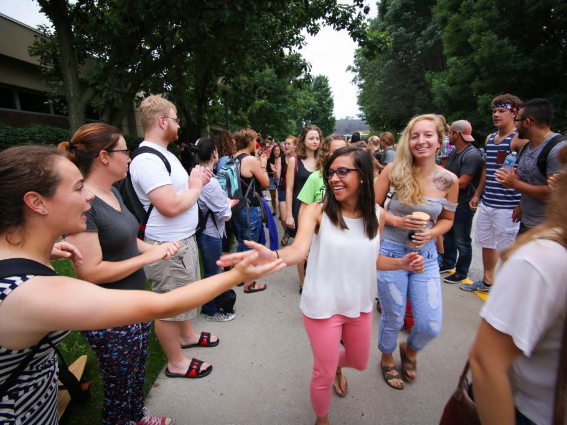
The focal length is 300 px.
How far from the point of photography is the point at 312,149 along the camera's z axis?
170 inches

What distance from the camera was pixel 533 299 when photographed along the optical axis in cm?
90

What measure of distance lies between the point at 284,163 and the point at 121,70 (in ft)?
15.2

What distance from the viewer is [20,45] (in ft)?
33.2

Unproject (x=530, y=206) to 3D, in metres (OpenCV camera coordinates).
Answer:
(2.54, -0.06, 3.17)

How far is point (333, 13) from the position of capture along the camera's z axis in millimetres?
8784

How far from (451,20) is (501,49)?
4.32 meters

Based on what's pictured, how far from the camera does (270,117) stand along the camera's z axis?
2819 centimetres

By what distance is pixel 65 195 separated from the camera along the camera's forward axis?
125 cm

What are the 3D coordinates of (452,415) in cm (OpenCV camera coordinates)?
(70, 84, 127)

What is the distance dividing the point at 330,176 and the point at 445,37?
19.7 metres

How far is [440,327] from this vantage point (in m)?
2.41

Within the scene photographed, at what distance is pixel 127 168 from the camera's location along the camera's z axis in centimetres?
208

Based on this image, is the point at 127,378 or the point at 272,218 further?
the point at 272,218

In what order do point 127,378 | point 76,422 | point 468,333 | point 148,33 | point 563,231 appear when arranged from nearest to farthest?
point 563,231
point 127,378
point 76,422
point 468,333
point 148,33

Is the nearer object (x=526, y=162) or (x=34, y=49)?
(x=526, y=162)

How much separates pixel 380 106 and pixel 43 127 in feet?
80.2

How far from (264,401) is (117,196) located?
6.49 feet

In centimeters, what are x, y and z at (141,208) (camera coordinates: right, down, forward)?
(-117, -4, 249)

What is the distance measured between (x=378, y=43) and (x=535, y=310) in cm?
985

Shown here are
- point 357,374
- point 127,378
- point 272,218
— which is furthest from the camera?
point 272,218

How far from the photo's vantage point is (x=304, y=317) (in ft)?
6.77

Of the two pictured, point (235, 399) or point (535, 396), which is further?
point (235, 399)
